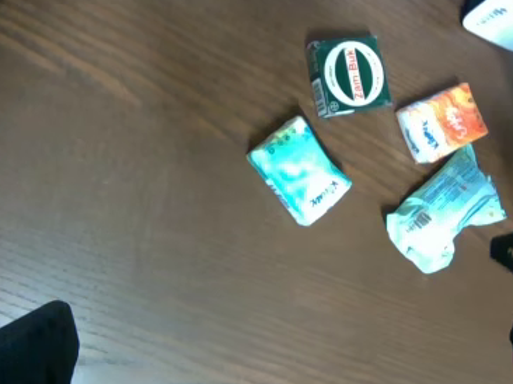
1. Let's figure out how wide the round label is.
5.4 cm
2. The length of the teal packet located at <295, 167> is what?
7.6 cm
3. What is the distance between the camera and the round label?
39.2 cm
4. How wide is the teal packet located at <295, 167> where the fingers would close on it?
5.0 cm
